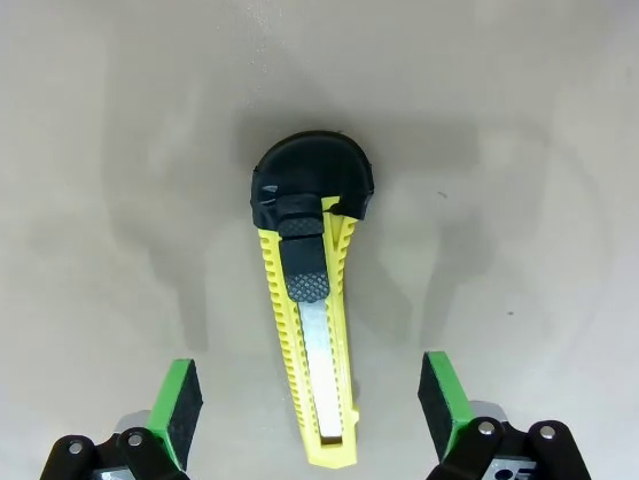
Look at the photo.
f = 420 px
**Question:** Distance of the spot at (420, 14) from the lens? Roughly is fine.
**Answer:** 113 mm.

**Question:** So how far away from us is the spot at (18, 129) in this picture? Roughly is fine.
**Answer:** 121 mm.

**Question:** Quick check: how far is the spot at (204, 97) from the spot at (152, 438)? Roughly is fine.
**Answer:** 99 mm.

